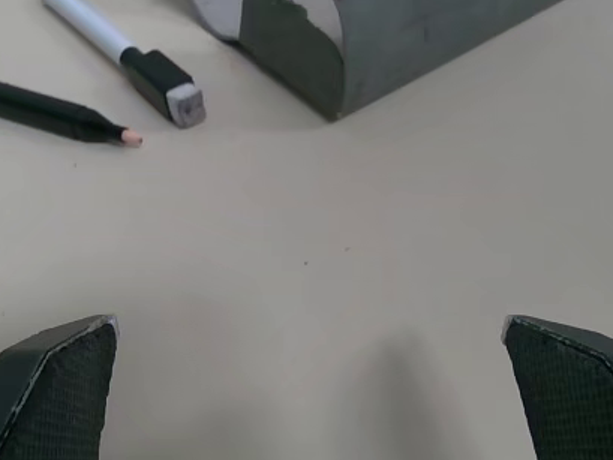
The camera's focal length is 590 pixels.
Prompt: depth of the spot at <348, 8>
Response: 0.173 m

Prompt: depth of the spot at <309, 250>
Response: 0.163 m

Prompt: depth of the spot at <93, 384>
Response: 0.087 m

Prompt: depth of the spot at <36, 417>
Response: 0.065 m

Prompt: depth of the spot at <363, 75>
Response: 0.186 m

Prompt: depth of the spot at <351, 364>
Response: 0.138 m

